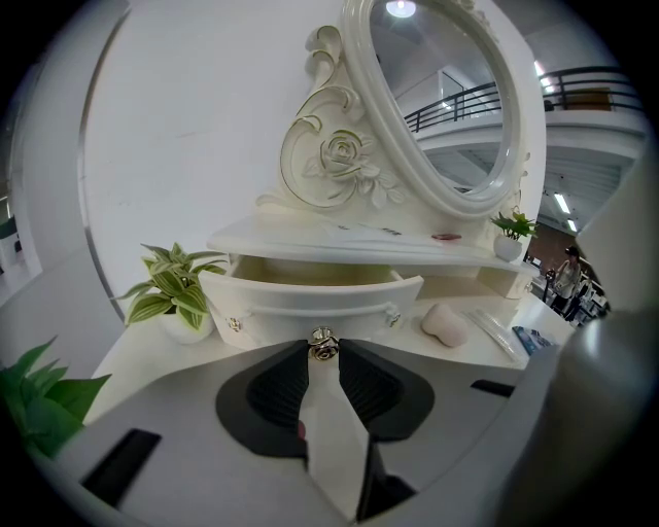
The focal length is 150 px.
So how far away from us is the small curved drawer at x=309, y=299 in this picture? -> 4in
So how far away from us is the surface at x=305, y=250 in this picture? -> 4in
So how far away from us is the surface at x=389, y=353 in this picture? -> 3in
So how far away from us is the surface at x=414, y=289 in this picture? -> 5in
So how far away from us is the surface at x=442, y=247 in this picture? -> 7in
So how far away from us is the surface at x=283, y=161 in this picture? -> 7in
